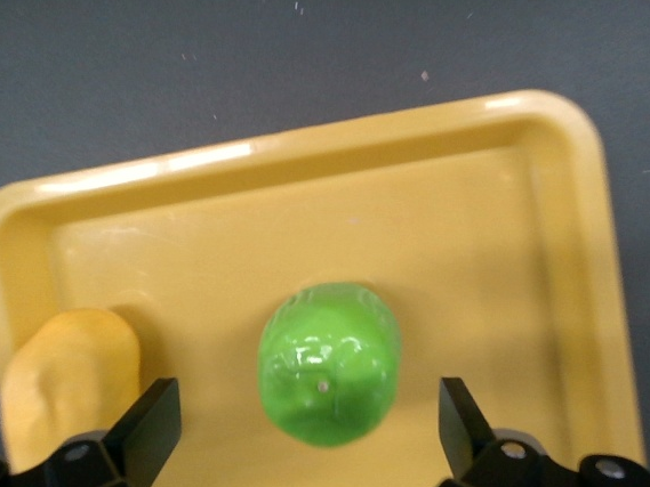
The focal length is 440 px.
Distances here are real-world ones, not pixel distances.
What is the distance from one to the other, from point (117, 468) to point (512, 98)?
222 millimetres

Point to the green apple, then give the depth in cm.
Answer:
(330, 362), 16.6 cm

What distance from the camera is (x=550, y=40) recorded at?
0.238 meters

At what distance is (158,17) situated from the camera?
0.244m

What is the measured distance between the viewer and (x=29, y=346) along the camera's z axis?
0.208m

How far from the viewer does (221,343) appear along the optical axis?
0.828ft

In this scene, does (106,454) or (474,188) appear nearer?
(106,454)

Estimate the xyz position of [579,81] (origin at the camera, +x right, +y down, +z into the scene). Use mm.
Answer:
(140, -89, 239)

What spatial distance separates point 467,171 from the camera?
0.241 m

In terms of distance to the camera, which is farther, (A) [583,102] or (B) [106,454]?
(A) [583,102]

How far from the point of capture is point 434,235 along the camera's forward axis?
0.801 ft

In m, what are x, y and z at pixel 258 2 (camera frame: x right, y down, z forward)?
(-0.037, -0.134, 0.242)

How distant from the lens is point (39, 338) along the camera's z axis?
0.686ft

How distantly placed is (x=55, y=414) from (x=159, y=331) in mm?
68

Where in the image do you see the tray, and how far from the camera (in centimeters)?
(498,225), 24.2 centimeters

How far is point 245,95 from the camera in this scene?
0.246 meters

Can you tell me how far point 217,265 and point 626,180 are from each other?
23.3cm

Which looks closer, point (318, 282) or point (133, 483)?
point (133, 483)

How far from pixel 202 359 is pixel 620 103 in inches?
10.79

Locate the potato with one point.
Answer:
[70,379]
